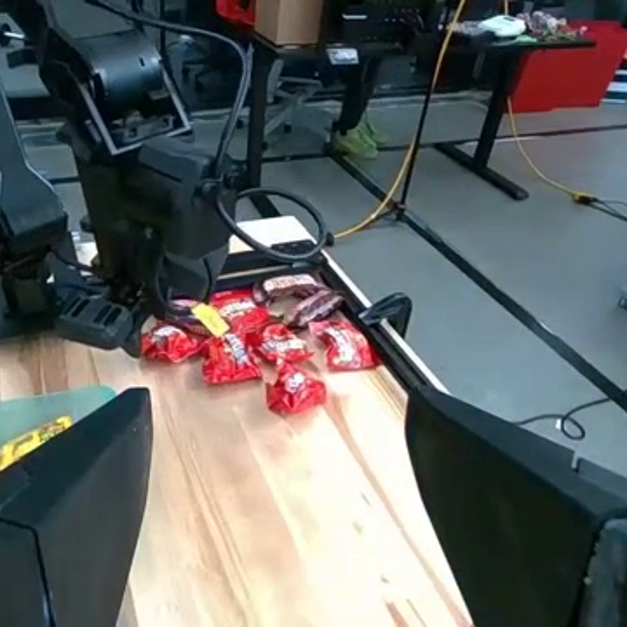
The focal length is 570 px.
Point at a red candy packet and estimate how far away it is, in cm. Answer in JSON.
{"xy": [349, 347], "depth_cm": 63.0}
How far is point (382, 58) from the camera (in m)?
2.298
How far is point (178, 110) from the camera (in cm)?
42.0
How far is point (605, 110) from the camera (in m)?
4.215
